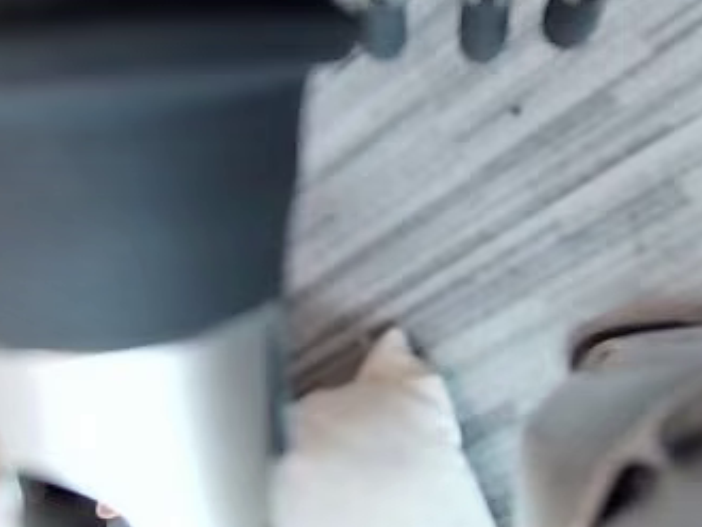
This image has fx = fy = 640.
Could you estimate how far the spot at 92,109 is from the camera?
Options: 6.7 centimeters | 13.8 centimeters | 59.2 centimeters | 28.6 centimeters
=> 6.7 centimeters
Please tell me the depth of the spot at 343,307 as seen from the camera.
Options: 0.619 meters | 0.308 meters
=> 0.619 meters
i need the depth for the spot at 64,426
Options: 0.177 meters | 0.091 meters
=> 0.091 meters
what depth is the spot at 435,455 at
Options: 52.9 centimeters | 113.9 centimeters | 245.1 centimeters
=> 52.9 centimeters
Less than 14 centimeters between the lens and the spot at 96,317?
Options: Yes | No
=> Yes
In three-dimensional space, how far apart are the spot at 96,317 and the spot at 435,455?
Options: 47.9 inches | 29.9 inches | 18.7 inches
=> 18.7 inches
